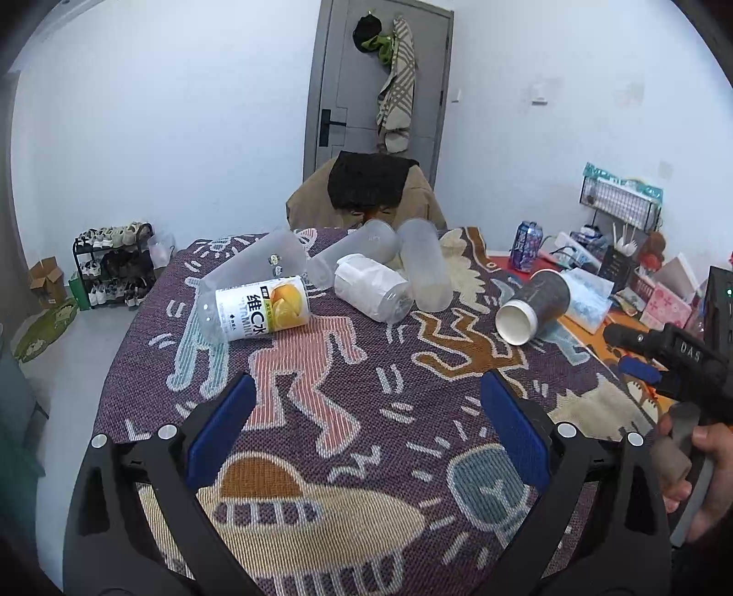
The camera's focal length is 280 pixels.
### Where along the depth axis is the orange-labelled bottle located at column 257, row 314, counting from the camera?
0.298 meters

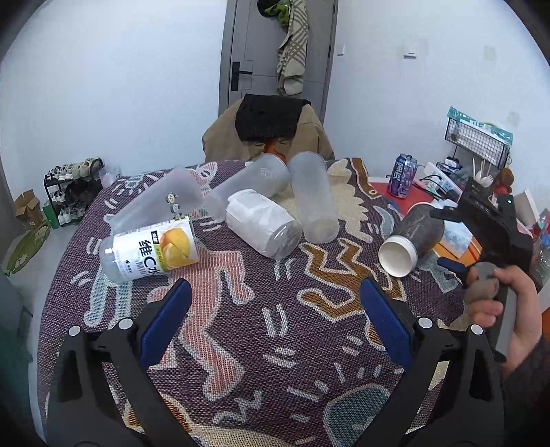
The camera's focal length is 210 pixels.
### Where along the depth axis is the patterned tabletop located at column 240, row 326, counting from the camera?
0.211 meters

